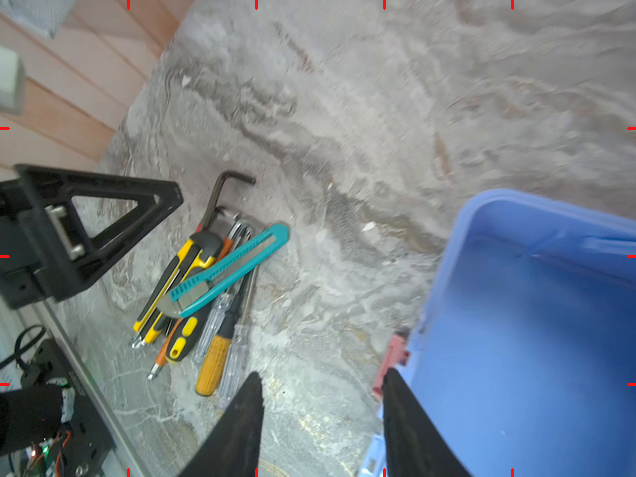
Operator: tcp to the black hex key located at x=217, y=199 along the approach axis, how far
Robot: about 0.253 metres
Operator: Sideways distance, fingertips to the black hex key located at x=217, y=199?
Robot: 0.119 metres left
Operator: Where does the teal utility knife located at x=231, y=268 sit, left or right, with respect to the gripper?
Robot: left
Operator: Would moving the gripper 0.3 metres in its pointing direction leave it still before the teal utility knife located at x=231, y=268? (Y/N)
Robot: N
